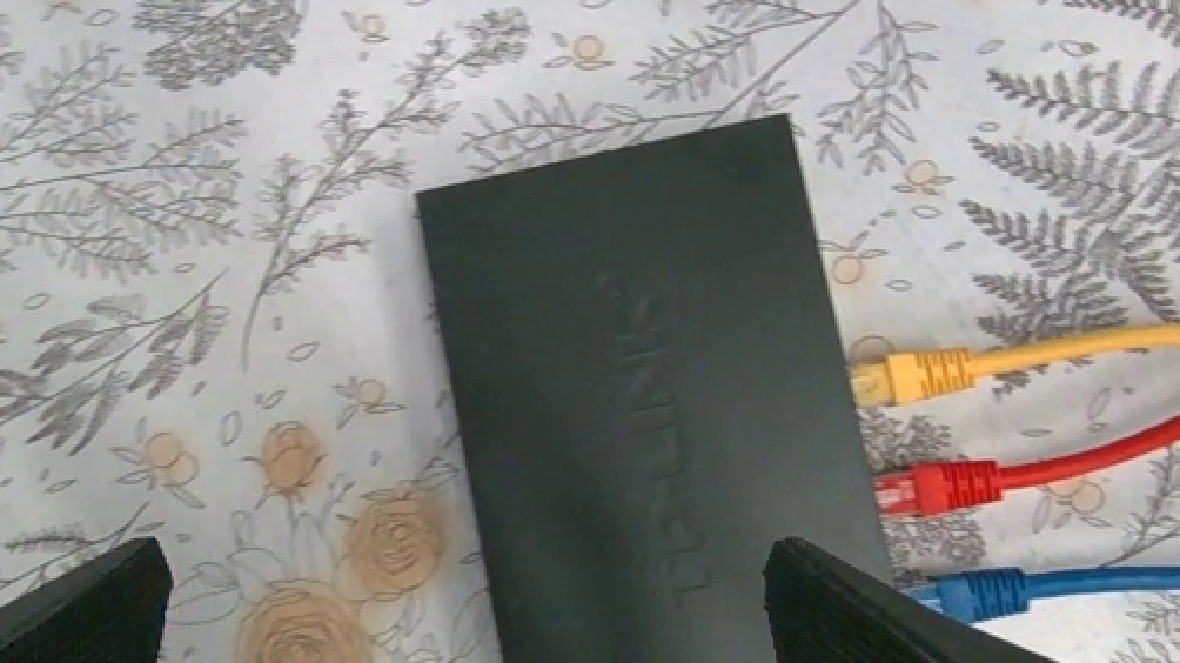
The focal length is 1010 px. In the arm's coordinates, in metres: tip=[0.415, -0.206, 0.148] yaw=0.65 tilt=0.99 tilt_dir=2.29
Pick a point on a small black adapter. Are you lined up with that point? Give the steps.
Small black adapter: at (628, 276)
Where the gripper would land if lowered vertically: (519, 543)
Offset right in the picture ≈ 0.028 m
Offset up in the picture ≈ 0.068 m
Picture right, in the arm's axes = (cos(yaw), sin(yaw)) = (cos(0.65), sin(0.65)) = (0.796, 0.605)
Picture up, in the arm's axes = (-sin(yaw), cos(yaw)) = (-0.605, 0.796)
Move = offset right × picture right + offset up × picture up = 0.028 × (0.796, 0.605) + 0.068 × (-0.605, 0.796) = (-0.019, 0.071) m
New position = tip + move = (0.415, -0.206) + (-0.019, 0.071) = (0.396, -0.135) m
Distance to move = √((-0.019)² + 0.071²) = 0.073 m
Lined up (within 0.02 m)? 0.073 ≥ 0.02, so no
